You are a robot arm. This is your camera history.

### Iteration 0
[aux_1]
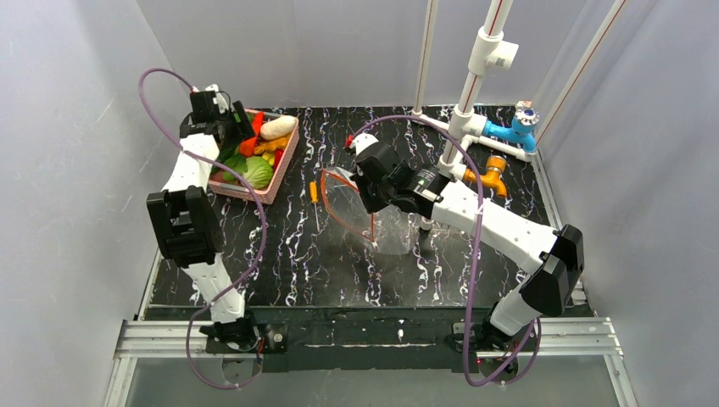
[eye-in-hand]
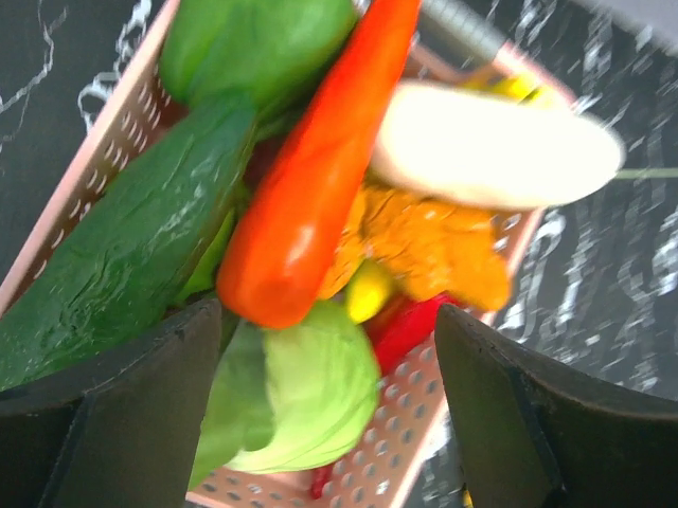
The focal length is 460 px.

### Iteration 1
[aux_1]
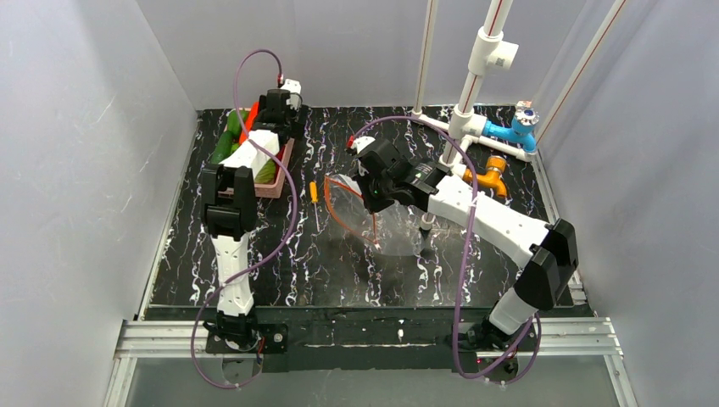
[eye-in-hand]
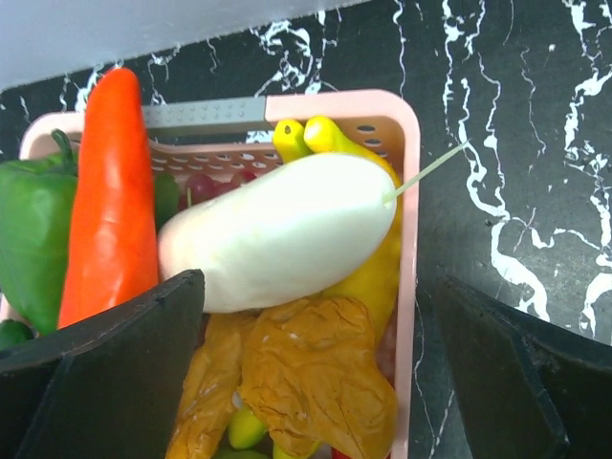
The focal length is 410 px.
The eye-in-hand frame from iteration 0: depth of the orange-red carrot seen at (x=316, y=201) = 7.3 inches
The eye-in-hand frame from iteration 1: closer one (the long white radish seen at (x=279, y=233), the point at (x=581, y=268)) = The long white radish seen at (x=279, y=233)
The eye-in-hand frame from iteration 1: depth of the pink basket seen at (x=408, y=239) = 6.0 inches
